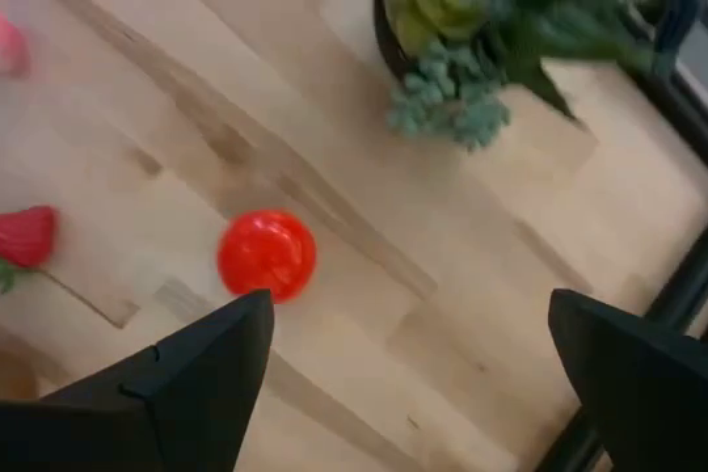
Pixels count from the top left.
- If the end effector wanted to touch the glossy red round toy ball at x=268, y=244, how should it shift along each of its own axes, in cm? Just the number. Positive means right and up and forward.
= [-7.2, -2.8, 11.4]
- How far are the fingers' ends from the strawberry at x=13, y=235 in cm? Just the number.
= 22.2
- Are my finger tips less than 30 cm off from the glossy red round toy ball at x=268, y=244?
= yep
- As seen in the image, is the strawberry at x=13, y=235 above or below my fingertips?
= above
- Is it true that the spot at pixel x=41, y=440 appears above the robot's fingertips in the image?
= nope
